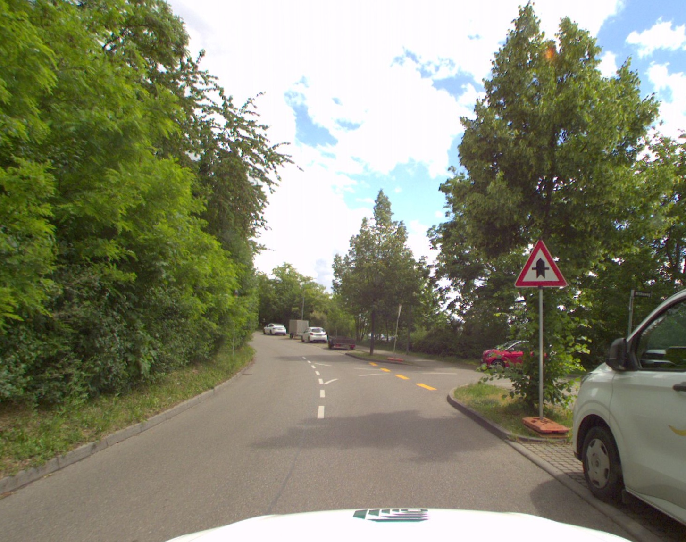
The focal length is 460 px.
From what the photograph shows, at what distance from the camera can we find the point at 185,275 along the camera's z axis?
9.76 meters

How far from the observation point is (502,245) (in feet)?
28.7

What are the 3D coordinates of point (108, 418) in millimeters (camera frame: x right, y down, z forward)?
(-3318, 2107, 6681)

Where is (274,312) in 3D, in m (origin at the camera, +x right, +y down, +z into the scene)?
(-9.80, 6.22, 68.98)

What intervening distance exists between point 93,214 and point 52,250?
72 centimetres

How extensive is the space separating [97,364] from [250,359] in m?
15.5

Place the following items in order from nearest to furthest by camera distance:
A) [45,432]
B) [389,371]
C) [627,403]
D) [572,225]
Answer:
1. [627,403]
2. [45,432]
3. [572,225]
4. [389,371]

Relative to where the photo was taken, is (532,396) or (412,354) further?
(412,354)

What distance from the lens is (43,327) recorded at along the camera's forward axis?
246 inches

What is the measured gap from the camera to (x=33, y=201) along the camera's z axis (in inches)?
187

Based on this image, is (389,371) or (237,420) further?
(389,371)

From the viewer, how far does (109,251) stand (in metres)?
6.78

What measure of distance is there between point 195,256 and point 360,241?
19.4m

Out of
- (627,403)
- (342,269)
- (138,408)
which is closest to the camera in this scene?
(627,403)

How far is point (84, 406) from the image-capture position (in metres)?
6.91

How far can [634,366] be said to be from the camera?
3.44 m

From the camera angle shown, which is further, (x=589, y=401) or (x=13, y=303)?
(x=13, y=303)

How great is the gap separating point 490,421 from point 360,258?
66.0 ft

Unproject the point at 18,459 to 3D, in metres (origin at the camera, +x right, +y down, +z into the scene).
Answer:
(-3.40, 1.98, 4.95)

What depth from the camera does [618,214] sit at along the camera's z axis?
305 inches

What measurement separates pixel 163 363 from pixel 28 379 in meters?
3.67

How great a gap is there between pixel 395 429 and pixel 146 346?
4.75m

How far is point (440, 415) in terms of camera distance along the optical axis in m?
8.29
